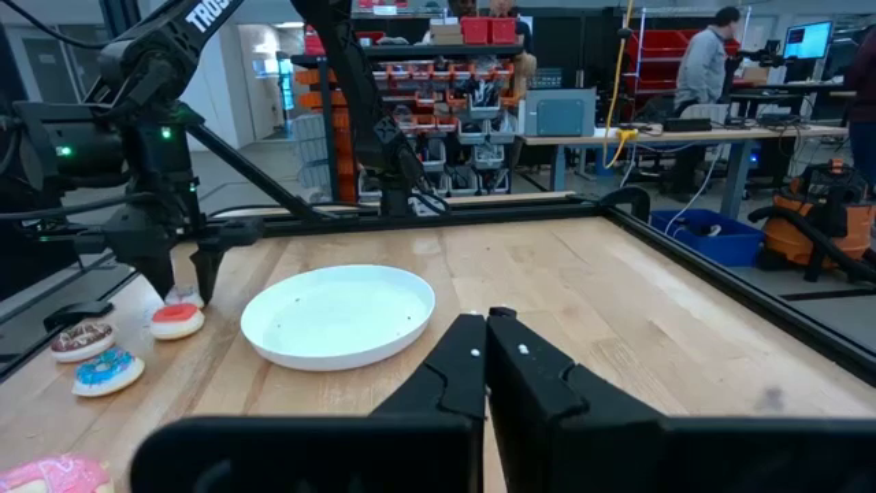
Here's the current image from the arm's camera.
Question: State the position of the pink donut relative to the fingertips of the gripper as x, y, z values in millimeters, with the camera axes being x right, y down, z forward.
Answer: (-230, 113, 148)

